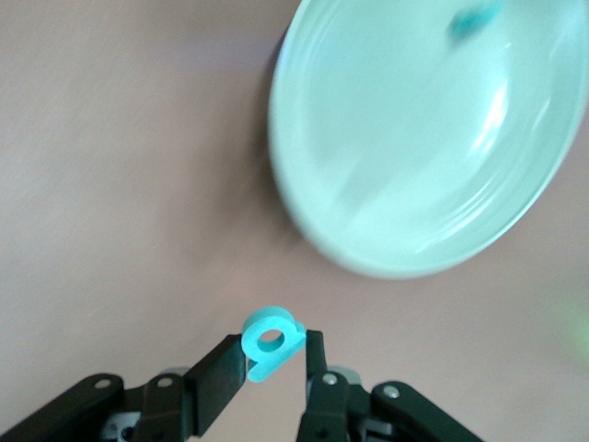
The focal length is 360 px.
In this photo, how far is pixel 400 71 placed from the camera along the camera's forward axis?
7.98 inches

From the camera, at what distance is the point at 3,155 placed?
0.171 meters

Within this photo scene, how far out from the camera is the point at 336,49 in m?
0.187

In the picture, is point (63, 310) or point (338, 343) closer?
point (63, 310)

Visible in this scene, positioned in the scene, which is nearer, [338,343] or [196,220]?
[196,220]

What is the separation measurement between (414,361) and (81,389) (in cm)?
27.8

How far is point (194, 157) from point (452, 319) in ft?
0.820

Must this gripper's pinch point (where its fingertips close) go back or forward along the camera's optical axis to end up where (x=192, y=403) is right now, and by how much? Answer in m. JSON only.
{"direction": "back", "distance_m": 0.055}

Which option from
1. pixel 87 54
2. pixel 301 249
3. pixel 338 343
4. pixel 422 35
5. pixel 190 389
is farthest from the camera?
pixel 338 343

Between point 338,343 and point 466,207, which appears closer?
point 466,207

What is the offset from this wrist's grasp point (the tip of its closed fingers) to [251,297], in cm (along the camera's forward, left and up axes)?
(7.7, 2.0, 0.9)

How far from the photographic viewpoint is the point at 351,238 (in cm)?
22.6

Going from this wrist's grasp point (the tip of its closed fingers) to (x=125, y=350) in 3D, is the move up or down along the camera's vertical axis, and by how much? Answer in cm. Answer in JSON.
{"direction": "down", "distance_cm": 2.4}

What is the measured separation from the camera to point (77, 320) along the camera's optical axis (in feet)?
0.702

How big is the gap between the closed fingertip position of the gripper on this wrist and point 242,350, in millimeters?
17

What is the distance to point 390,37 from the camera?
0.636 feet

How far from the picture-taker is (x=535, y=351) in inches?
14.08

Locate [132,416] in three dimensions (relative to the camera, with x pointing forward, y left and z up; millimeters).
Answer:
(102, 48, -56)

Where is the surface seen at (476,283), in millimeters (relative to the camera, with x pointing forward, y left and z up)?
(295, -149, -51)

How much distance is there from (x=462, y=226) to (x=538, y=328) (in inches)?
7.18

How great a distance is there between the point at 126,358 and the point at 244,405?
0.100 m

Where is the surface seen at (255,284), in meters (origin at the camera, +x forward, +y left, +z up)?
(0.237, 0.027, -0.041)

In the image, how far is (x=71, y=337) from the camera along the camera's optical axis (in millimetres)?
217

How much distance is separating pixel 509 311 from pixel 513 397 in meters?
0.131

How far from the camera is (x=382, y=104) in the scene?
0.208m

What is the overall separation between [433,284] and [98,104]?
0.256m

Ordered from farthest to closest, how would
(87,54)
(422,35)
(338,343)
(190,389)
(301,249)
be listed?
(338,343)
(301,249)
(422,35)
(87,54)
(190,389)
